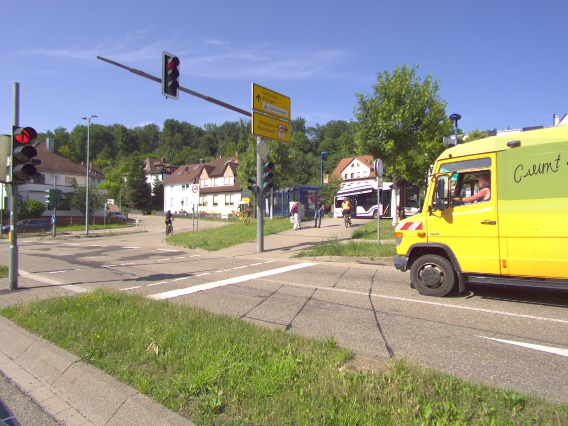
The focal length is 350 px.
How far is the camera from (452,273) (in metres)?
6.18

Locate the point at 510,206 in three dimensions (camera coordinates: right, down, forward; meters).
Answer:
(3.52, -0.09, 5.78)

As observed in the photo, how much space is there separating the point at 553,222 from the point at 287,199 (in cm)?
2643

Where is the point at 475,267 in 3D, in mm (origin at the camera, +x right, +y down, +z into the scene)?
(3123, 869, 6034)

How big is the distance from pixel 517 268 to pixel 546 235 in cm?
61

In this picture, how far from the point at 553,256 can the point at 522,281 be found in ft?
1.85

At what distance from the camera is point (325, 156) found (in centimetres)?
2832

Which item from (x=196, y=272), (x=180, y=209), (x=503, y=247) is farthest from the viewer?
(x=180, y=209)

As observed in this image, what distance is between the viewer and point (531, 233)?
5.61m

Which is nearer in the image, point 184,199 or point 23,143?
point 23,143

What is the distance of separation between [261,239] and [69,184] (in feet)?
143

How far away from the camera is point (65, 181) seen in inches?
1938

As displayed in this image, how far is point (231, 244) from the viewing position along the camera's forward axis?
17.2 metres

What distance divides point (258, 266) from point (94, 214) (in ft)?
134

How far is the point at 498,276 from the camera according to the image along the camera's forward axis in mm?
5942

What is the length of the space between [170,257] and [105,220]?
40980mm

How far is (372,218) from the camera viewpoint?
29.2 metres

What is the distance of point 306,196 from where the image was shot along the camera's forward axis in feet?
95.0

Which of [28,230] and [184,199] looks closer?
[28,230]

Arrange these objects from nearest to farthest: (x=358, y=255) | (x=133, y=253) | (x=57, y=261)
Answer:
1. (x=358, y=255)
2. (x=57, y=261)
3. (x=133, y=253)

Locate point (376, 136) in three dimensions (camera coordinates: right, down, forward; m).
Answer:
(4.27, -3.50, 16.89)

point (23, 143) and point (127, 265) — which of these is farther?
point (127, 265)

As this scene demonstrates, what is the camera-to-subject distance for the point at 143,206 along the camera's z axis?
251 ft
